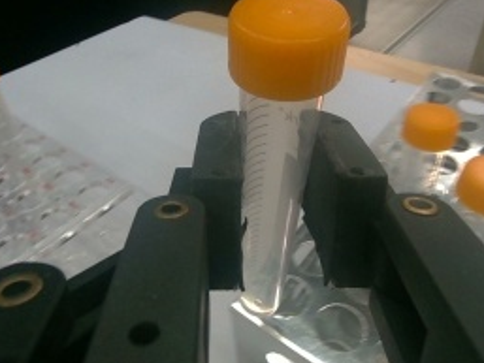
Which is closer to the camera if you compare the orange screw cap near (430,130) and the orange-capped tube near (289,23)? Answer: The closer one is the orange-capped tube.
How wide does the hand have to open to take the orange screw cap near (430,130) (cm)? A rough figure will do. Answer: I'd put it at 2 cm.
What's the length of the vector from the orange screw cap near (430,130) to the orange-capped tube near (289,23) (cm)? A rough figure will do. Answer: About 12 cm.
